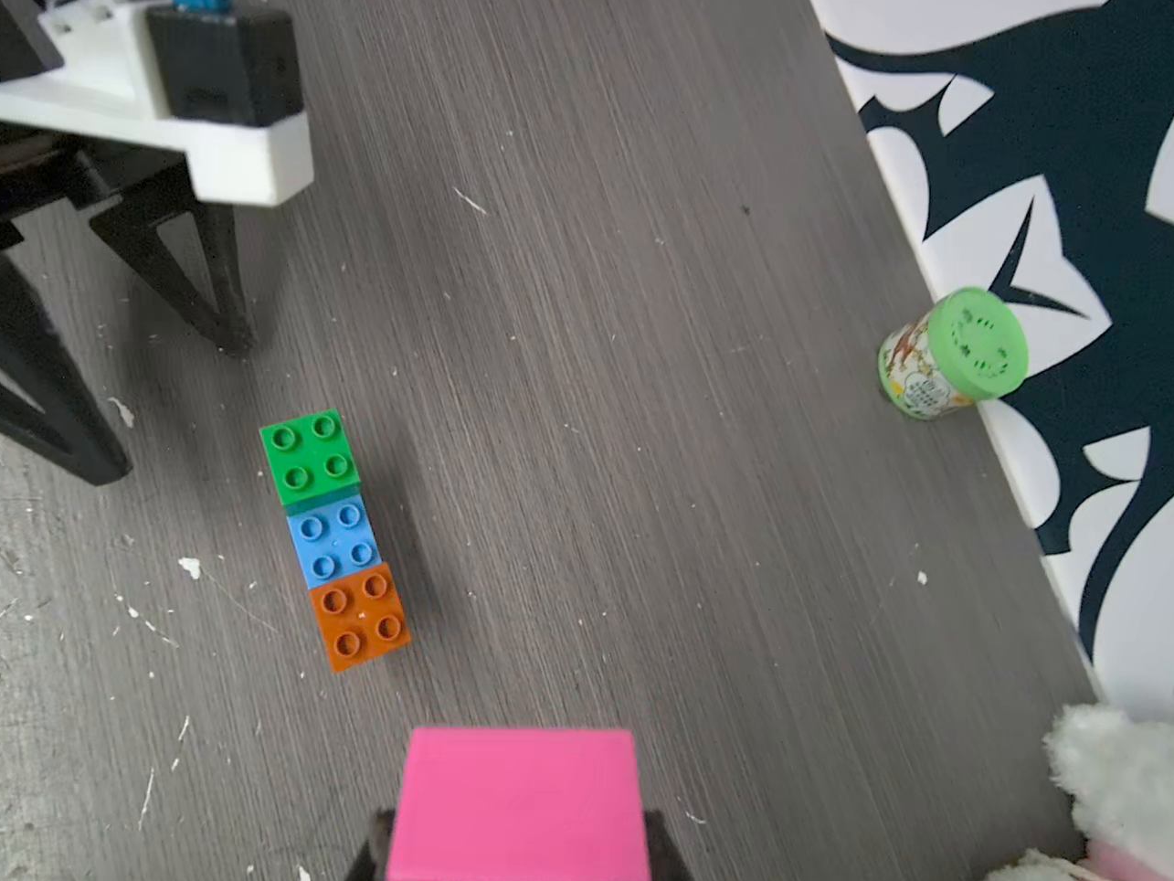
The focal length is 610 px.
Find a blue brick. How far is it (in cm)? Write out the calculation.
Pixel: (329, 531)
Endpoints: (297, 553), (370, 528)
Span in pixels = √((370 - 297)² + (553 - 528)²) = 77 px
True span ≈ 3.1 cm
Depth = focal length × true span / span in pixels = 610 × 3.1 / 77 = 24.6 cm
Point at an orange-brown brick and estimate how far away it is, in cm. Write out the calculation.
Pixel: (359, 611)
Endpoints: (322, 631), (400, 603)
Span in pixels = √((400 - 322)² + (631 - 603)²) = 83 px
True span ≈ 3.0 cm
Depth = focal length × true span / span in pixels = 610 × 3.0 / 83 = 22.0 cm
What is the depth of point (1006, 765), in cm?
37.1
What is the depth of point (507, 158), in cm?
38.2
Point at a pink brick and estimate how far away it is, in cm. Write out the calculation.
Pixel: (518, 863)
Endpoints: (387, 872), (649, 875)
Span in pixels = √((649 - 387)² + (875 - 872)²) = 262 px
True span ≈ 3.1 cm
Depth = focal length × true span / span in pixels = 610 × 3.1 / 262 = 7.2 cm
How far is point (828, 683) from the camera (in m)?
0.35
